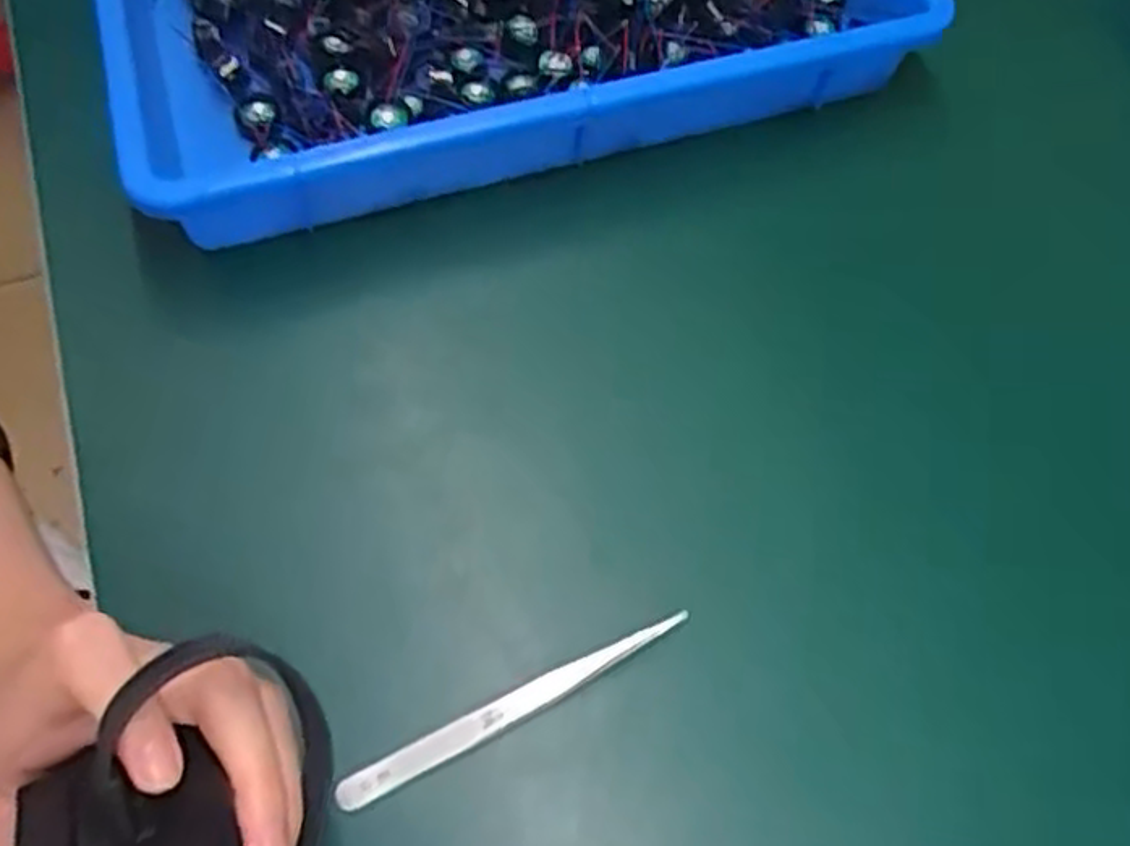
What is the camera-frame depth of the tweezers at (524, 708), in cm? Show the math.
Opposite edges: (335, 804), (689, 614)
Actual span parallel to the image plane ~ 14.0 cm
Span in the image = sqrt((689 - 335)**2 + (804 - 614)**2) = 402 px
Focal length ~ 1030 px
Distance from the camera = focal length * actual span / span in the image = 1030 * 14.0 / 402 = 35.9 cm
